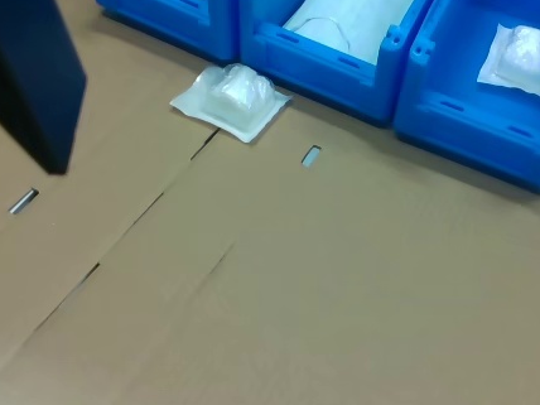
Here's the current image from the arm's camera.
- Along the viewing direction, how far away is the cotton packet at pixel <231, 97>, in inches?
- 26.4 inches
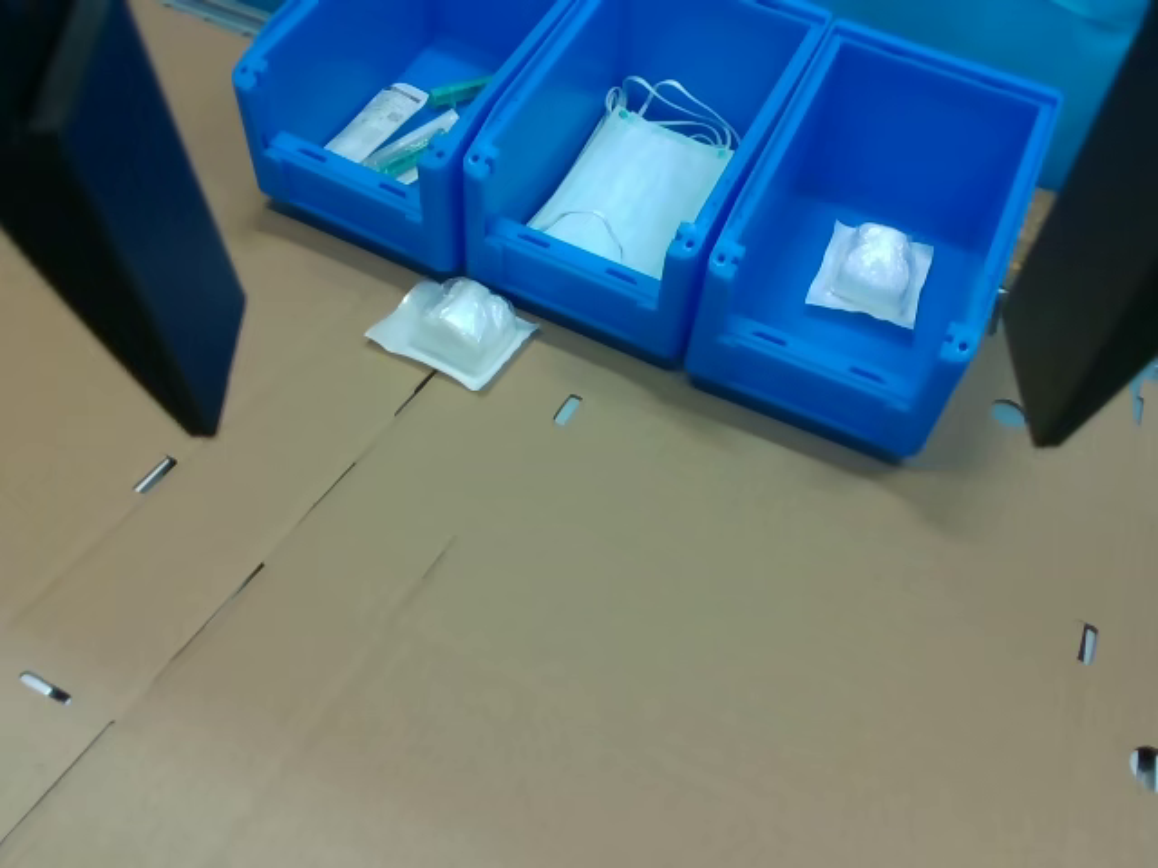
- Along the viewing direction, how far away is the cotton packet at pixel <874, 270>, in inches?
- 28.8 inches
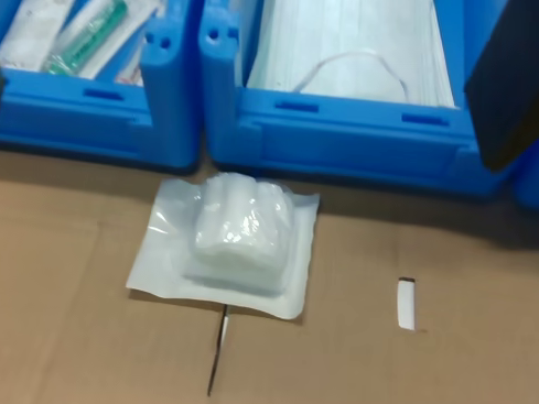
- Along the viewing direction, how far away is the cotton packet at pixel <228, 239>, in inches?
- 12.3 inches
